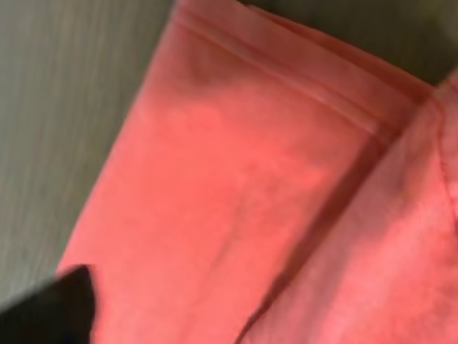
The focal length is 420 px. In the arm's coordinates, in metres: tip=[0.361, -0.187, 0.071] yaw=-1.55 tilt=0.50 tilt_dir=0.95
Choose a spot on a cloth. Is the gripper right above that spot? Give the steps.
Cloth: at (320, 190)
Where the gripper would land: (363, 215)
Gap right in the image: about -0.022 m
Gap up in the image: about 0.004 m
Image right, in the arm's axes = (cos(yaw), sin(yaw)) = (cos(-1.55), sin(-1.55)) = (0.021, -1.000)
Image up, in the arm's axes = (-sin(yaw), cos(yaw)) = (1.000, 0.021)
Move = gap right * image right + gap up * image up = -0.022 * (0.021, -1.000) + 0.004 * (1.000, 0.021) = (0.004, 0.022) m
Goal = tip + move = (0.361, -0.187) + (0.004, 0.022) = (0.365, -0.165) m
Distance to move = sqrt(0.004^2 + 0.022^2) = 0.022 m
Lined up (within 0.02 m)? 0.022 >= 0.02, so no
